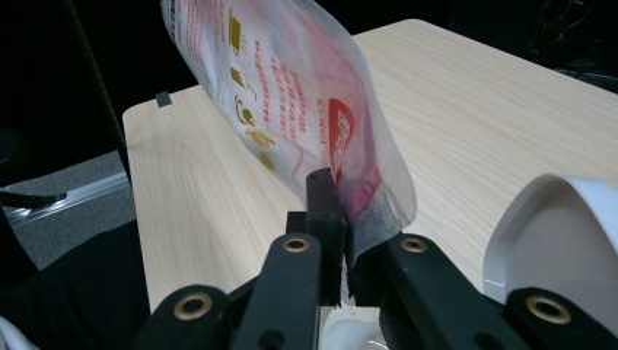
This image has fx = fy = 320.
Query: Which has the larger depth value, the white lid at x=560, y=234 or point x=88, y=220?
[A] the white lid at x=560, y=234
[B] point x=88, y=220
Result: [B] point x=88, y=220
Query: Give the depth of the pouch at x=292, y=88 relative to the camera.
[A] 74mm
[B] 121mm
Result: [B] 121mm
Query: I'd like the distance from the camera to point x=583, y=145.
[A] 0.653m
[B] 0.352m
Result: [B] 0.352m
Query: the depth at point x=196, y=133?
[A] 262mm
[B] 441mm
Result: [B] 441mm
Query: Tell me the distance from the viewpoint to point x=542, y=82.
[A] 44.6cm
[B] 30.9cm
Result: [A] 44.6cm
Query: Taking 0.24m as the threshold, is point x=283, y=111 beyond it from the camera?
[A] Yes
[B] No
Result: [B] No
